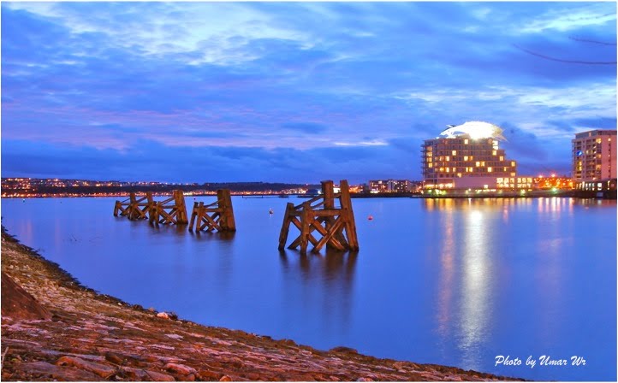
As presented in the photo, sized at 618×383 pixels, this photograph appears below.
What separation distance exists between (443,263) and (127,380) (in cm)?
2286

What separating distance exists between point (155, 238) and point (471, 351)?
28950 mm

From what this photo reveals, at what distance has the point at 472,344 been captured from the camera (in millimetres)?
11977

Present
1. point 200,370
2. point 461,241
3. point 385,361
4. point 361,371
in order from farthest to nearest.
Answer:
point 461,241 > point 385,361 > point 361,371 > point 200,370

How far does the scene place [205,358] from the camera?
6590 mm

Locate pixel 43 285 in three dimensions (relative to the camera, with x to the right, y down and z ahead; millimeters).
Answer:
(-5461, 1944, 12625)

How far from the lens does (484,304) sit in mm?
16359

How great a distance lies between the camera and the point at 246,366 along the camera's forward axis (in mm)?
6473

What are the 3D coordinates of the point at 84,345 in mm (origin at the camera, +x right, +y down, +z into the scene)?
(-2269, 1560, 6203)

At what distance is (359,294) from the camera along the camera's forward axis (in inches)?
694

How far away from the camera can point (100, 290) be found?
1805 cm

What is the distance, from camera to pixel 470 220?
62.7m

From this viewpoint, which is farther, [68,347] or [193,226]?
[193,226]

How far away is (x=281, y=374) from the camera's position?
6.28 m

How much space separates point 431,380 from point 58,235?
3898 cm

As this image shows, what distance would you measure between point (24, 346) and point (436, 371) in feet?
17.5

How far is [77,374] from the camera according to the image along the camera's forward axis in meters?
4.85

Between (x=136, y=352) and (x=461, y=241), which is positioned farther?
(x=461, y=241)

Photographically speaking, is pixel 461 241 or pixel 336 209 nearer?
pixel 336 209

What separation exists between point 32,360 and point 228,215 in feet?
117

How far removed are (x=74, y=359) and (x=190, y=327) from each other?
17.2 ft

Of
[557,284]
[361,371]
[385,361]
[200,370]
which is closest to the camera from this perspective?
[200,370]

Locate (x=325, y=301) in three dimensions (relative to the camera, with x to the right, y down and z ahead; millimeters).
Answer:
(447, 2943, 16438)
